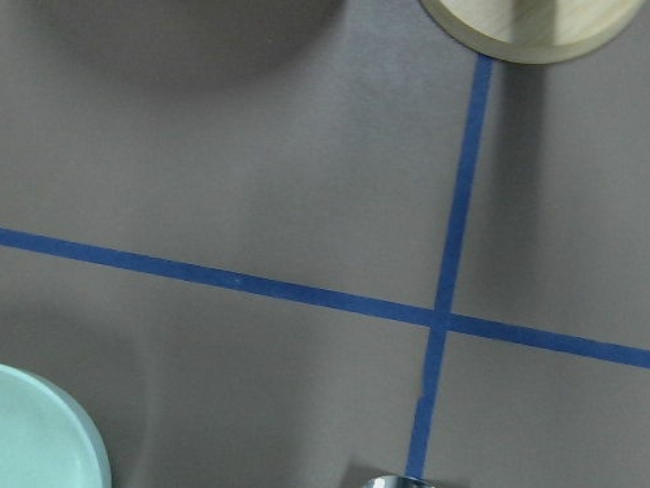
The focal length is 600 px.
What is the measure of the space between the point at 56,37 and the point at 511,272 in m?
0.304

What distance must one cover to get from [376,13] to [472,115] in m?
0.084

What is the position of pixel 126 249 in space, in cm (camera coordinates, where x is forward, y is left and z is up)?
(35.3, 11.6, -0.3)

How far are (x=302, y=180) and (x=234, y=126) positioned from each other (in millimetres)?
51

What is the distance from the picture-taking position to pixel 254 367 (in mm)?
343

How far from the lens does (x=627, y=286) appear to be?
343 mm

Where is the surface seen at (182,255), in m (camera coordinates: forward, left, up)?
(0.351, 0.083, -0.007)

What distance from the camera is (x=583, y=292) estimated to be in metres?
0.343

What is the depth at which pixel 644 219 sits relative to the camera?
0.347 meters

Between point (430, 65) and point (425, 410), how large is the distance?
201 mm

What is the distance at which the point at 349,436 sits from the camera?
1.106 feet

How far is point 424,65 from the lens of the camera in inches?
14.17

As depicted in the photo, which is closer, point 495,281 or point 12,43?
point 495,281

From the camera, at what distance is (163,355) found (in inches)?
13.58

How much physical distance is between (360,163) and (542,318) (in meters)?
0.138

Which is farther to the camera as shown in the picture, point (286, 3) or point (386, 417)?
point (286, 3)

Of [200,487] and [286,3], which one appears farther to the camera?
[286,3]

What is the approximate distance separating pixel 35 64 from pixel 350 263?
0.223 metres

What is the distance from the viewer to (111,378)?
1.130 feet

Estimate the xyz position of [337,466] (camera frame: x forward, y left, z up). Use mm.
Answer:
(335, -7, -126)

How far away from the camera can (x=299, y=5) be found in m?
0.366
